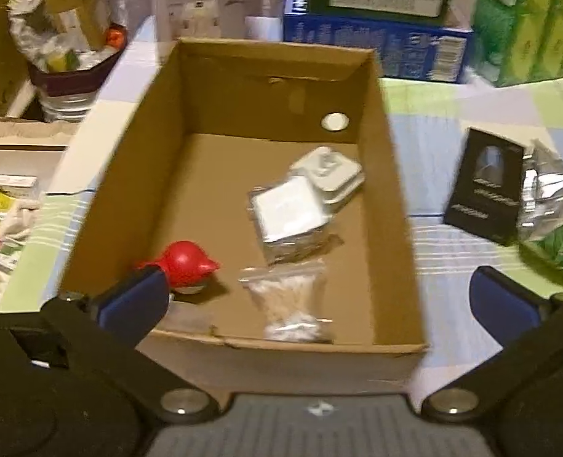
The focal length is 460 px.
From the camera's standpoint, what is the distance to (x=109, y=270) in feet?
1.06

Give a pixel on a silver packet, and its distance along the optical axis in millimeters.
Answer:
[550, 194], 443 millimeters

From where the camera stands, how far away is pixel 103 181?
0.30 metres

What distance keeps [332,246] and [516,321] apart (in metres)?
0.33

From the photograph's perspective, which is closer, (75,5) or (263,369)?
(263,369)

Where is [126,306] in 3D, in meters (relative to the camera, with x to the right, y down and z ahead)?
(-0.041, 0.021, 0.115)

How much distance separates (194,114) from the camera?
517mm

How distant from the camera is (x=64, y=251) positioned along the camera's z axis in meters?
0.42

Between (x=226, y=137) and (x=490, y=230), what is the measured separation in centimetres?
31.7

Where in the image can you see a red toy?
(185,264)

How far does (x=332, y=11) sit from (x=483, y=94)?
26.4 cm

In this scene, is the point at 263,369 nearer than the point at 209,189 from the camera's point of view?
Yes

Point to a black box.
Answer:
(485, 187)

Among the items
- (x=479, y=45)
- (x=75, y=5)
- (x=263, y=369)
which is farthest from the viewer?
(x=75, y=5)

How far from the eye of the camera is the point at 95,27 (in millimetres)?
1041

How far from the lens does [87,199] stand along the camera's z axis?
18.18 inches

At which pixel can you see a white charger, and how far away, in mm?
[330,172], 453 mm

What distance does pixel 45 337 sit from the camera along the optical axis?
0.09 metres

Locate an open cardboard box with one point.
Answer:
[393, 212]

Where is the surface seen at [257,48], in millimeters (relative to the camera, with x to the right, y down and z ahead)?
(-27, -183, 446)

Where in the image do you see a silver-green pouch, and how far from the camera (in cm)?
[547,224], 41.2 cm

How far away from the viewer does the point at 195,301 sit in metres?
0.39

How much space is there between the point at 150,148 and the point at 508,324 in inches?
14.06
